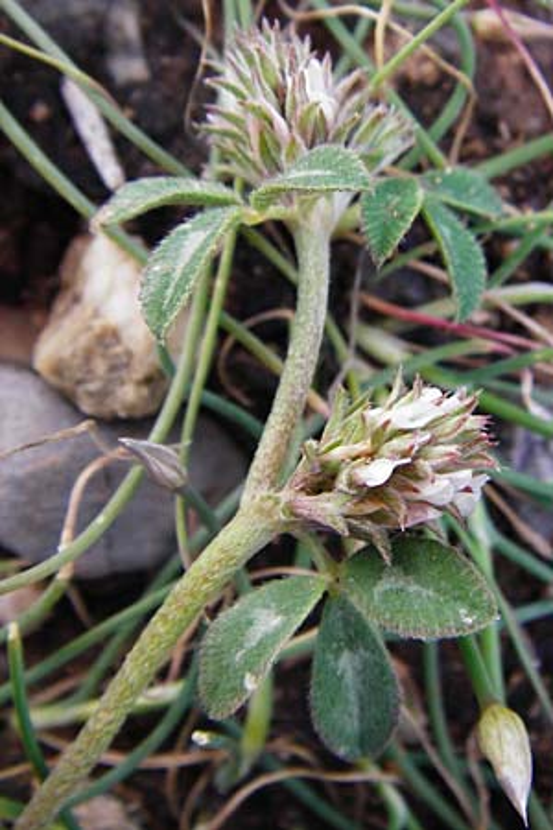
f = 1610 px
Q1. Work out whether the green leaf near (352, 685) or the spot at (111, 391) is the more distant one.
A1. the spot at (111, 391)

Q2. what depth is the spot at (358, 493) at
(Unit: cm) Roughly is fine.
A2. approx. 11 centimetres

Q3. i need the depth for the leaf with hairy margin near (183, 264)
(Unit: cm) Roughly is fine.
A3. approx. 11 centimetres

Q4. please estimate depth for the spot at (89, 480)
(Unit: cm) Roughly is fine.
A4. approx. 14 centimetres

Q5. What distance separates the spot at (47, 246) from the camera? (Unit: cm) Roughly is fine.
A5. approx. 15 centimetres

